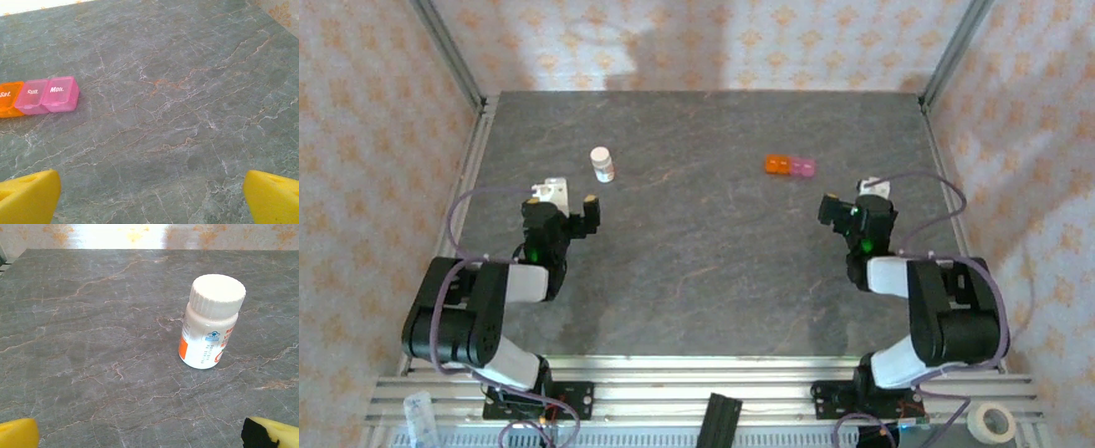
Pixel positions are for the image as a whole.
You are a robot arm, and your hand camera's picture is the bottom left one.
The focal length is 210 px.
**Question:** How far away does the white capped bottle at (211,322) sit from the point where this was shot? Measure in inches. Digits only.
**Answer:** 6.5

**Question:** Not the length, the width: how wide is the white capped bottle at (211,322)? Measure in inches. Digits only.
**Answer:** 1.6

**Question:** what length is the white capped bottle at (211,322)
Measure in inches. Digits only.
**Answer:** 3.5

